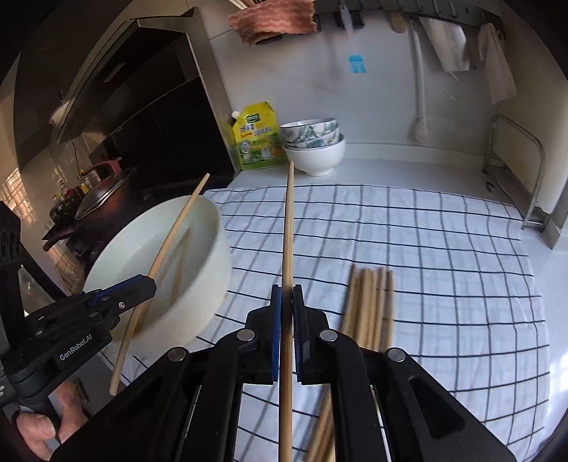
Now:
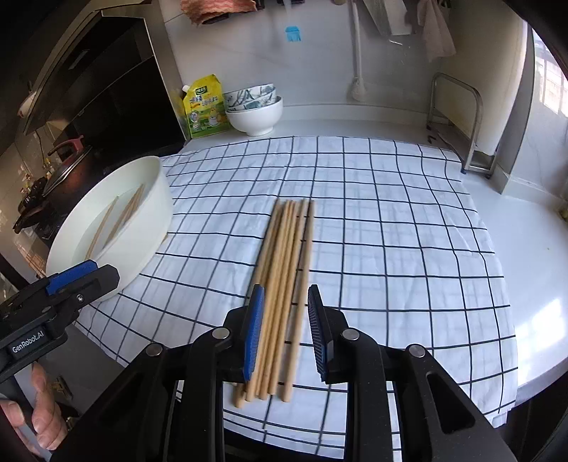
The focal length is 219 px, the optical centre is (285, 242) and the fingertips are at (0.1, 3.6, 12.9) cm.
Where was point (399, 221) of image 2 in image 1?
[471, 295]
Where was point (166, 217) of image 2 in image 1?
[226, 274]
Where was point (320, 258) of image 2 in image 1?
[399, 340]
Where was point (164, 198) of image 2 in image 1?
[225, 256]
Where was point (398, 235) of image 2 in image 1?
[470, 311]
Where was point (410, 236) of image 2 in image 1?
[479, 312]
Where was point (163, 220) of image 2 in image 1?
[224, 280]
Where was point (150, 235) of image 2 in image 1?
[210, 297]
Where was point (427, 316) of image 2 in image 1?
[485, 394]
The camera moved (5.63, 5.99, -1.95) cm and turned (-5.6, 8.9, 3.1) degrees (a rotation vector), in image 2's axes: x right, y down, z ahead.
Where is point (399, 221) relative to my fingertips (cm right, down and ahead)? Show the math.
Match in image 1: (471, 295)
Lens distortion: too large to triangulate
Estimated depth ≈ 24.9 cm
Right of the camera ≈ 14.5 cm
Down from the camera ≈ -2.6 cm
Offset = (right, down, depth) - fingertips = (14.5, -2.6, 24.9) - (0.1, 3.6, 12.9) = (14.4, -6.2, 12.0) cm
Between the fingers? no
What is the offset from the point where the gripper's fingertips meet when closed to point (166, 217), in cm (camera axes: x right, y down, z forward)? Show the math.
Match in image 1: (226, 274)
Lens distortion: too large to triangulate
Estimated depth ≈ 28.5 cm
Right of the camera ≈ -17.4 cm
Down from the camera ≈ -3.7 cm
Offset = (right, down, depth) - fingertips = (-17.4, -3.7, 28.5) - (0.1, 3.6, 12.9) = (-17.5, -7.3, 15.6) cm
Between the fingers? no
